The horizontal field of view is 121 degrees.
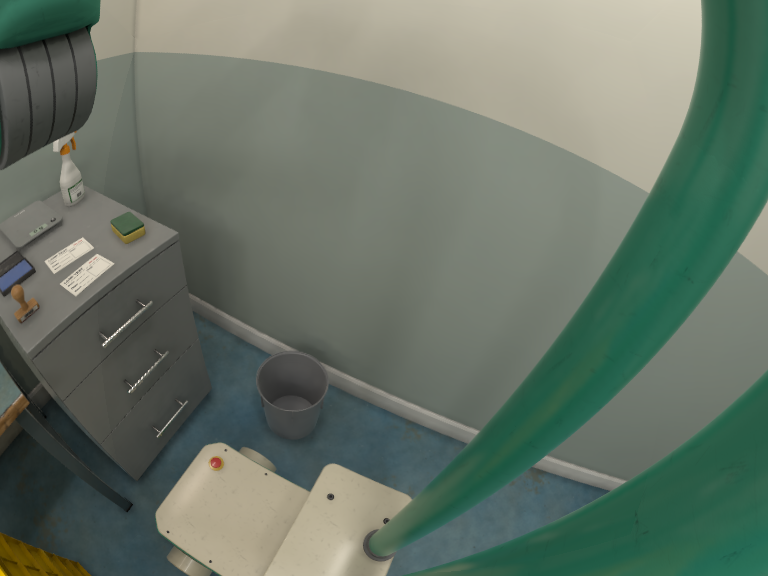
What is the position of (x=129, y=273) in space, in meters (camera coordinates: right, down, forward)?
(-0.582, -0.033, 0.693)

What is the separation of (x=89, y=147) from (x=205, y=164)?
0.466m

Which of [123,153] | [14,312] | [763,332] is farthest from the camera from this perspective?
[123,153]

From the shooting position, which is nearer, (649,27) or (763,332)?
(649,27)

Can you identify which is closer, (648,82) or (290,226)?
(648,82)

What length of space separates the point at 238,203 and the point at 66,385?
76.1cm

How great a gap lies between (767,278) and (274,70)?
1433 mm

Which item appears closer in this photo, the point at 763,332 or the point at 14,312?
the point at 14,312

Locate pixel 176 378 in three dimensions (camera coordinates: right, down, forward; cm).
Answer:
(-66.7, 29.1, 101.7)

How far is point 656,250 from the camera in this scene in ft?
0.473

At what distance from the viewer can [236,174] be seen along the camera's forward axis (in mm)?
1041

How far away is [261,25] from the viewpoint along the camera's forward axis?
734mm

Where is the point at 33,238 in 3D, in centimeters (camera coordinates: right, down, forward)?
(-93.2, -13.2, 64.4)

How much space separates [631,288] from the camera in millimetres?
160

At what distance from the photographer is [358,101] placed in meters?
0.787

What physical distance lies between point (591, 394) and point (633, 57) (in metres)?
0.718

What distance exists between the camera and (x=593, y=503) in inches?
4.39

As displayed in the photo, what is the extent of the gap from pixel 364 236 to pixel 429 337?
38.0cm

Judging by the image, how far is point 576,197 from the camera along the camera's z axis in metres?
0.729

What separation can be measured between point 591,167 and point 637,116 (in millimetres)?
160

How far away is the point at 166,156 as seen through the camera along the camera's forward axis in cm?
110.5

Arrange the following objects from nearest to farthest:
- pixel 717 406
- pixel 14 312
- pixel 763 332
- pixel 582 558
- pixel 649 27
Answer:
pixel 582 558 < pixel 649 27 < pixel 14 312 < pixel 763 332 < pixel 717 406

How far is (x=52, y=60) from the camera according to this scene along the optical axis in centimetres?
15.8
